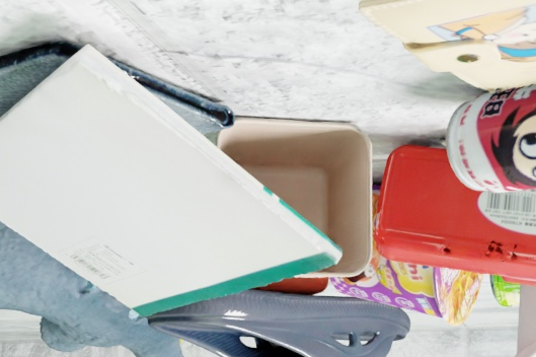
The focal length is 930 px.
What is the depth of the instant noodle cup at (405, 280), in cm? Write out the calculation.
Endpoints: (331, 278), (469, 315)
Real size ≈ 10.7 cm
Size in pixels = sqrt((469 - 331)^2 + (315 - 278)^2) = 143 px
Distance from the camera = focal length * real size / size in pixels = 930 * 10.7 / 143 = 69.6 cm
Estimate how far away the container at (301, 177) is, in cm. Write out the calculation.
Endpoints: (309, 120), (309, 277)
Real size ≈ 9.8 cm
Size in pixels = 277 - 120 = 157 px
Distance from the camera = focal length * real size / size in pixels = 930 * 9.8 / 157 = 58.1 cm
